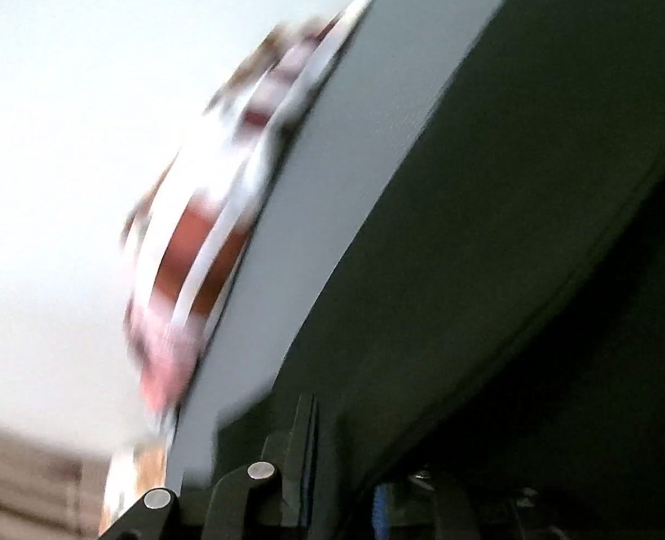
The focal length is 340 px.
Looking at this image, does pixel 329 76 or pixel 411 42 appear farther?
pixel 329 76

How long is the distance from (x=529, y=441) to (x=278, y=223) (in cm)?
31.8

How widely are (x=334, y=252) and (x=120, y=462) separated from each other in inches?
46.11

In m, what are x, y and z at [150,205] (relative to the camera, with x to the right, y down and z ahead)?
(-0.313, -0.120, 0.522)

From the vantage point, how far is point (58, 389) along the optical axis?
736 mm

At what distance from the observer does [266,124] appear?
395 mm

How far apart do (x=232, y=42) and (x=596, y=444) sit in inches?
24.38

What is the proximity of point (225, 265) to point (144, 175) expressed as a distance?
0.274m

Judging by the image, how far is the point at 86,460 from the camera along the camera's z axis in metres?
0.934

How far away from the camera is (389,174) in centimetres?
18.9

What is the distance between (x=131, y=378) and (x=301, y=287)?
2.577ft

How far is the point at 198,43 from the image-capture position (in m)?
0.437

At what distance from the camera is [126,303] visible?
2.147ft

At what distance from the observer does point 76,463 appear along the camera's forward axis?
0.896m

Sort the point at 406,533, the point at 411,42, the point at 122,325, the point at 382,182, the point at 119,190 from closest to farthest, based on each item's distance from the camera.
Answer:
1. the point at 406,533
2. the point at 382,182
3. the point at 411,42
4. the point at 119,190
5. the point at 122,325

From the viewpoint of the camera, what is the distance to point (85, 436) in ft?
2.843

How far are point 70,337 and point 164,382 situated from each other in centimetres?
38.4

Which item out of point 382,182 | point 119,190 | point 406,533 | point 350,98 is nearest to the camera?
point 406,533

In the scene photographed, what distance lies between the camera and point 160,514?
0.181ft

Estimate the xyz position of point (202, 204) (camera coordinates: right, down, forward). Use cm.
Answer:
(-16.9, -9.0, 41.8)

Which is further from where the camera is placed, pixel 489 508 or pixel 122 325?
pixel 122 325

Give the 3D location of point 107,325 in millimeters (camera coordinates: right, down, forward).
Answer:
(-535, 112, 670)
